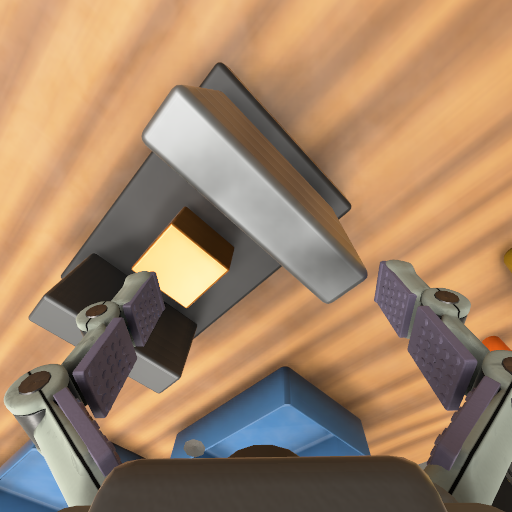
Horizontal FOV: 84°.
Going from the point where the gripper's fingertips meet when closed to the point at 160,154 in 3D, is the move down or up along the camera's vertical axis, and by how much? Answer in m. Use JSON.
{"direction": "up", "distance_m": 0.052}

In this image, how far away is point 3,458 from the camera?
0.472m

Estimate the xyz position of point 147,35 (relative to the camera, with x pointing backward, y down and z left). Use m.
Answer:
(-0.184, -0.144, 0.071)

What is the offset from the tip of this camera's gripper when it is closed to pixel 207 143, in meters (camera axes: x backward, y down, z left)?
(0.038, -0.055, 0.023)

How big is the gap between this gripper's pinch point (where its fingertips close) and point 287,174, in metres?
0.056

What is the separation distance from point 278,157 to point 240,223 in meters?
0.064

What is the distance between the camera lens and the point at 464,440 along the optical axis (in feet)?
0.198

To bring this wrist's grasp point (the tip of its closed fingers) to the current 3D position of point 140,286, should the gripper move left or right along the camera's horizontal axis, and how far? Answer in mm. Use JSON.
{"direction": "left", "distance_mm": 56}

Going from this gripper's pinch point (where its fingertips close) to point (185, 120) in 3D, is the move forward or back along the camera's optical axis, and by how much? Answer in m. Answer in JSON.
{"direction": "back", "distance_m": 0.041}

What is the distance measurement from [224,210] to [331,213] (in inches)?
3.31

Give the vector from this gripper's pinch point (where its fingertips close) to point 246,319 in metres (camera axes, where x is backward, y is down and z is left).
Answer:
(-0.160, 0.053, 0.015)

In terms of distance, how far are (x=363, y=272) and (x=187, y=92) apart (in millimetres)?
100

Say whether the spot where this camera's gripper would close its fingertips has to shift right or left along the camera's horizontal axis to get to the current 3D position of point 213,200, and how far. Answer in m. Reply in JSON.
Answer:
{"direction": "left", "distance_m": 0.022}

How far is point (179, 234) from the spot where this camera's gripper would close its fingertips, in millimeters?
74

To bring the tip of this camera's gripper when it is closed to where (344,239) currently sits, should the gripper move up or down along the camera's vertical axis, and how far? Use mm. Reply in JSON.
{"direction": "up", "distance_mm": 22}

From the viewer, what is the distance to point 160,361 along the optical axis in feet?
0.686

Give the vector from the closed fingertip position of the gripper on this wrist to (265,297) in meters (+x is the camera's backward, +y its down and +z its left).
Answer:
(-0.144, 0.028, -0.004)

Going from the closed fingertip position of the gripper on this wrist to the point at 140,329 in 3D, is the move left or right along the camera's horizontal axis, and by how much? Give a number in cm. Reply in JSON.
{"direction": "left", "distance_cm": 5.4}

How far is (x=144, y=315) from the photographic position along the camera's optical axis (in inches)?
4.79

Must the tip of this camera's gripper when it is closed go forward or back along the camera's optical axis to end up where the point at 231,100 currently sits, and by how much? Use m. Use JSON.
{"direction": "forward", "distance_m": 0.034}
